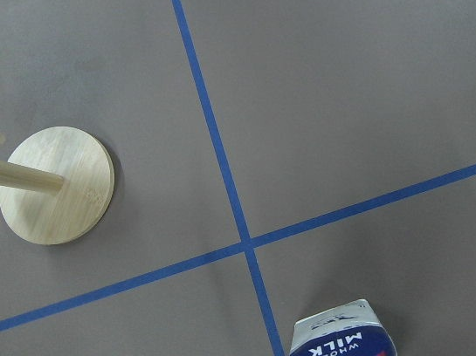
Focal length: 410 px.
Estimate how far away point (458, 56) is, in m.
0.438
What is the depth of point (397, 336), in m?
0.388
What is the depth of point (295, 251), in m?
0.412
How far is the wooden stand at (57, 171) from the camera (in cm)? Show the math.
True size ≈ 12.7 cm
Endpoints: (57, 126), (57, 243)
Size in pixels = 243 − 126 = 117 px
Distance = focal length × true size ÷ size in pixels = 410 × 12.7 ÷ 117 = 44.5 cm
